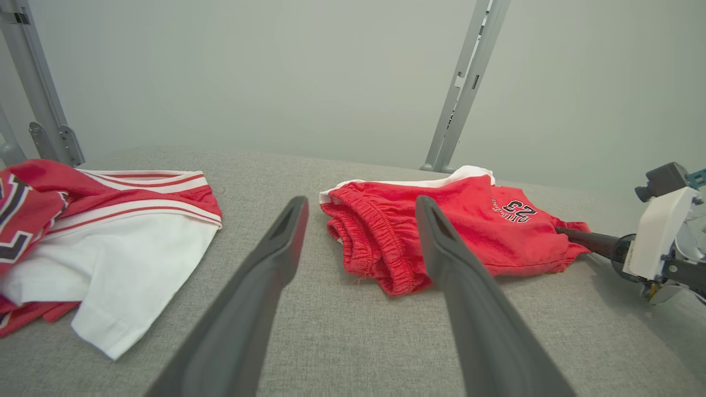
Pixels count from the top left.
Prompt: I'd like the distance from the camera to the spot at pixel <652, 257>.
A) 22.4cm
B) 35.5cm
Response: A

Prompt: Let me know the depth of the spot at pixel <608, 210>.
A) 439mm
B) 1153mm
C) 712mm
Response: A

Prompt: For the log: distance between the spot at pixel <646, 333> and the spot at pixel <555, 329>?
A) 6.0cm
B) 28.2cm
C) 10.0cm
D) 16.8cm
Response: C

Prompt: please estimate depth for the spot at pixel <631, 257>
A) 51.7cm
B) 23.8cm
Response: B

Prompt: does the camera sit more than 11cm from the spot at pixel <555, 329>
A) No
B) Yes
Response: B

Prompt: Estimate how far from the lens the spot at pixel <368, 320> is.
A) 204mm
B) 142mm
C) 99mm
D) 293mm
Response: A

